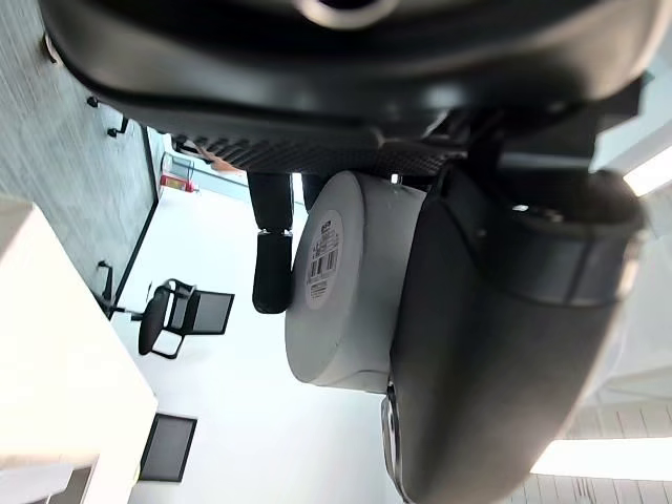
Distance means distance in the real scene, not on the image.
Q1. Determine the distance from pixel (572, 402) to pixel (32, 168).
A1. 1.924 m

Q2. Determine the distance from pixel (339, 360) to pixel (9, 143).
A2. 1.740 m

Q3. Determine the distance from pixel (302, 25) to pixel (327, 161).
A3. 0.045 m

Q4. Does pixel (9, 143) or pixel (302, 25) sit farther from the camera?
A4. pixel (9, 143)

